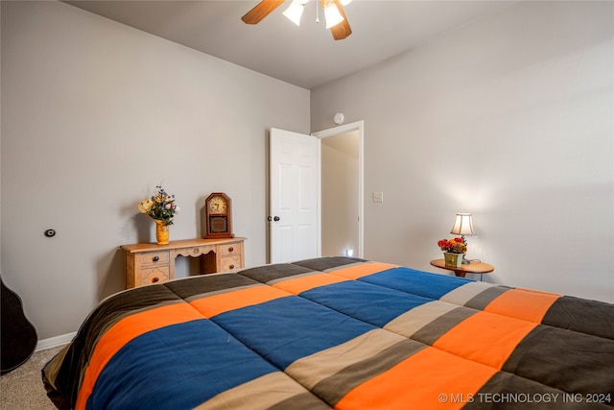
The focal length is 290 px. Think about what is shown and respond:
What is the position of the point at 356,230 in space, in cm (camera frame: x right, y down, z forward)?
(90, 47, 525)

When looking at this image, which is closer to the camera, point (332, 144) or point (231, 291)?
point (231, 291)

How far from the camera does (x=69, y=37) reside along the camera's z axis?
7.90ft

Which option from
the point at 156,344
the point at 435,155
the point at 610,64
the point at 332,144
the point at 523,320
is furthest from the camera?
the point at 332,144

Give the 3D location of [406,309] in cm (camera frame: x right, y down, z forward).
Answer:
(37, 39, 107)

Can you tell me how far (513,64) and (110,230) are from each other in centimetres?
380

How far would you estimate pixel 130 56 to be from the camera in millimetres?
2709

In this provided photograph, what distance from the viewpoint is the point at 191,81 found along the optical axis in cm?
310

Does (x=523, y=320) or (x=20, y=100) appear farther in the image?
(x=20, y=100)

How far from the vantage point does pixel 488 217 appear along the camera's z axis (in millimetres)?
2564

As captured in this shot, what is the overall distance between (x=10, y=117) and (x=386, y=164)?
3385mm

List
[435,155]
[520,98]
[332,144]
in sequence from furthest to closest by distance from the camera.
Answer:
[332,144] → [435,155] → [520,98]

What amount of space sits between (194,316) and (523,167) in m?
2.67

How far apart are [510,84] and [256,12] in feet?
7.07

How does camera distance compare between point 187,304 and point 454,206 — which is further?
point 454,206

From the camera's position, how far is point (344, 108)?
3.76 m

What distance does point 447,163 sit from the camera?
285cm

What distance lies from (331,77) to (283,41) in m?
1.01

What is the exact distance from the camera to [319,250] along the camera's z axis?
4086 mm

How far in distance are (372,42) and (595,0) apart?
1.67 meters

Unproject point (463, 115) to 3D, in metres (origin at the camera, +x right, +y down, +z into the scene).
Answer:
(1.49, -0.85, 2.73)

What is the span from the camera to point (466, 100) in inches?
107

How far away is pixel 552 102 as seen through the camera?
2.24 meters
